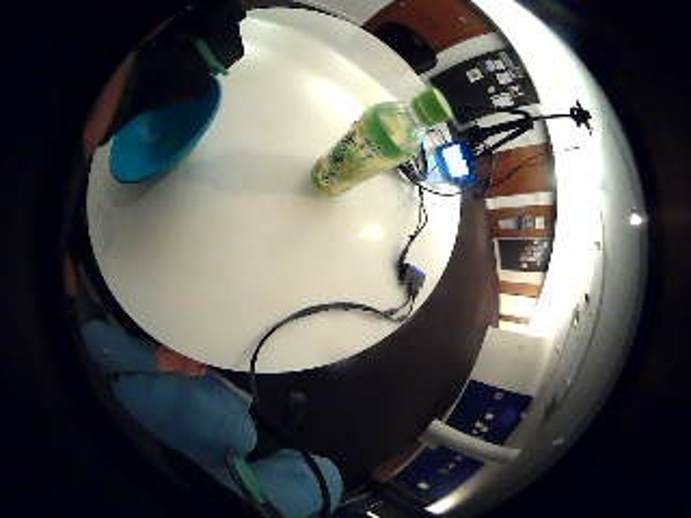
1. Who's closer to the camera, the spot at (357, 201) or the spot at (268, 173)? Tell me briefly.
The spot at (268, 173).
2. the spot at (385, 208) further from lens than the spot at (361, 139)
yes
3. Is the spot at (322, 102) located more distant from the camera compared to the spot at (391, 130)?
yes
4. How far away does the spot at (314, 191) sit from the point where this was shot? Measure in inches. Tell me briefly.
Depth: 9.8 inches.
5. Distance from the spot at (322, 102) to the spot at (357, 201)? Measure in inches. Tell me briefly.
About 9.0 inches, straight-line.
